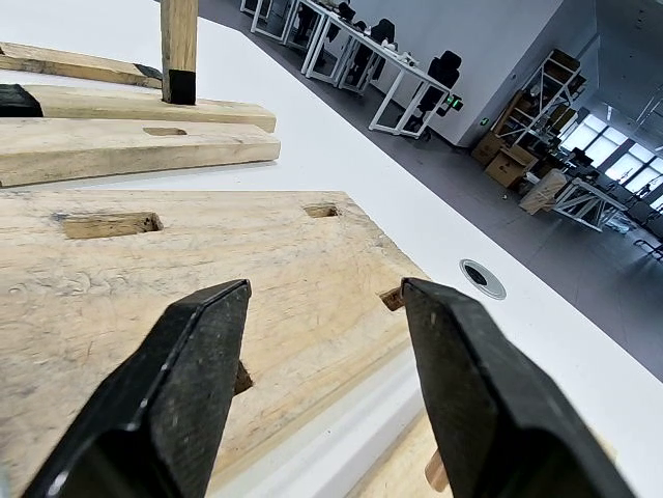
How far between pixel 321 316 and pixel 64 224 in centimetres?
12.3

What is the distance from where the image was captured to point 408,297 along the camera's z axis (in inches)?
3.21

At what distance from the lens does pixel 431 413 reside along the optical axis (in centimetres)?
7.5

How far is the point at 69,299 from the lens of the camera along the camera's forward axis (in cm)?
11.6

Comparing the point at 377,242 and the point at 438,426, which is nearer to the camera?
the point at 438,426

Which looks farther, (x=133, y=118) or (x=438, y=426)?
(x=133, y=118)

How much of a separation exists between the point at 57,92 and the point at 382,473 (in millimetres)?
301

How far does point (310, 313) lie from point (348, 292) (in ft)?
0.106

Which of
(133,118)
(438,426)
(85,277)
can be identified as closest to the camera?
(438,426)

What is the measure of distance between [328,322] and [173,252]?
0.082m

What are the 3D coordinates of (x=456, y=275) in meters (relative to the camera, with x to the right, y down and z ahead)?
(0.131, 0.006, 0.319)

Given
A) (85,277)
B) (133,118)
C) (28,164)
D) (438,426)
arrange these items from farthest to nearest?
(133,118), (28,164), (85,277), (438,426)

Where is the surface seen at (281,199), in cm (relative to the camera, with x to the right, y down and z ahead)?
(-3.3, -5.0, 22.6)

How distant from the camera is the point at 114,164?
0.209 meters

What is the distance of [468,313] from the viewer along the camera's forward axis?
66 mm

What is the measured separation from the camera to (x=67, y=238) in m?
0.143

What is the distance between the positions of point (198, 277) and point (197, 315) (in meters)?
0.086

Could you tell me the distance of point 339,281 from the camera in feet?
0.597

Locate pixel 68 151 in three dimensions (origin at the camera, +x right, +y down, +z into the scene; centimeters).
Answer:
(-15.1, -6.9, 18.4)

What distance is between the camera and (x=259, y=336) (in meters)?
0.135

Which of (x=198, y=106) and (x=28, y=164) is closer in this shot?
(x=28, y=164)

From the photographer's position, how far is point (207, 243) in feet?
0.536

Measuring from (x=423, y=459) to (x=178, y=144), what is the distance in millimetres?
254
